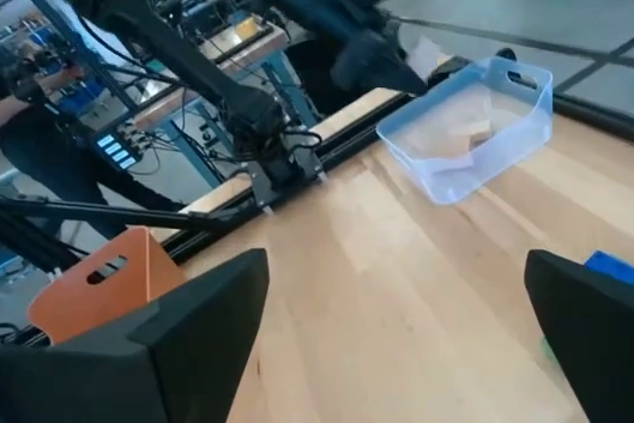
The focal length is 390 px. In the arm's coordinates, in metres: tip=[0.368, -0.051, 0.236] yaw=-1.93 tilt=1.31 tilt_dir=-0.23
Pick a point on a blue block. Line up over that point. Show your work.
Blue block: pixel (613, 263)
Spot straight below the gripper: below the image
Error right in the image ≈ 0.115 m
Error up in the image ≈ 0.147 m
Image right, in the arm's axes = (cos(yaw), sin(yaw)) = (cos(-1.93), sin(-1.93)) = (-0.352, -0.936)
Image up, in the arm's axes = (-sin(yaw), cos(yaw)) = (0.936, -0.352)
Move = error right * image right + error up * image up = 0.115 * (-0.352, -0.936) + 0.147 * (0.936, -0.352) = (0.097, -0.159) m
Target = tip + move = (0.368, -0.051) + (0.097, -0.159) = (0.465, -0.210) m
Length of the move = sqrt(0.097^2 + (-0.159)^2) = 0.186 m
Lined up already (within 0.02 m)? 0.186 >= 0.02, so no
